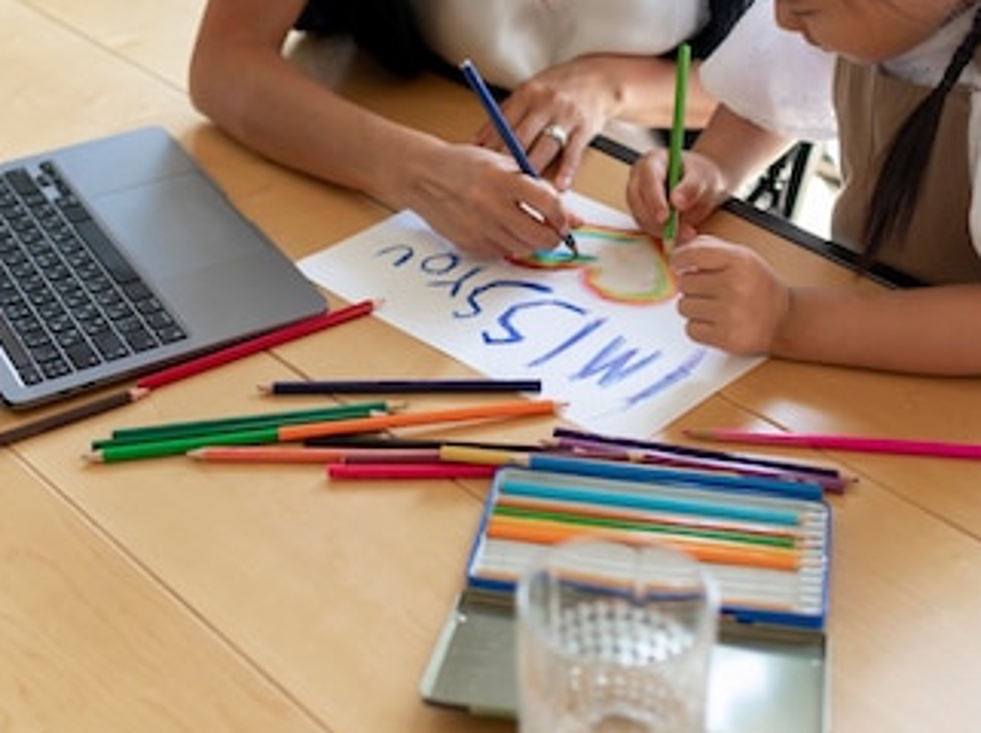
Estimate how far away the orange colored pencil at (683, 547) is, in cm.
100.8
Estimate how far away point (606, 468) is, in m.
1.06
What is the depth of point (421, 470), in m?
1.10
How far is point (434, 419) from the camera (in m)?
1.14
